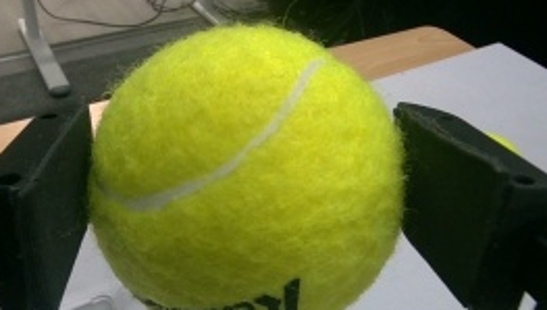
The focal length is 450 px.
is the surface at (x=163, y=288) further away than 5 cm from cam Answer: yes
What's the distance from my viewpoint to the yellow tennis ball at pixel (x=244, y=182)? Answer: Maybe 8.0 cm.
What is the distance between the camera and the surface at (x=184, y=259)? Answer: 8.3 cm.
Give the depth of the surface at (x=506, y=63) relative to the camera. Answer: The surface at (x=506, y=63) sits about 61.7 cm away.
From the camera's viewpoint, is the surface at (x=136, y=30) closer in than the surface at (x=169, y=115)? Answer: no
